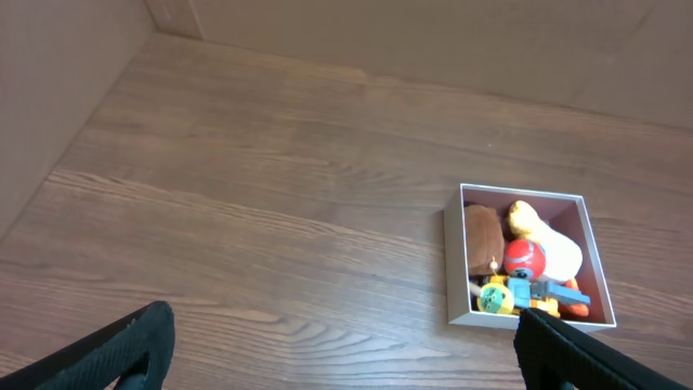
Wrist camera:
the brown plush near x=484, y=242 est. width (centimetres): 5.3
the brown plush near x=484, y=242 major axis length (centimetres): 10.0
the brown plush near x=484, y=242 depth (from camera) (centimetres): 50.0
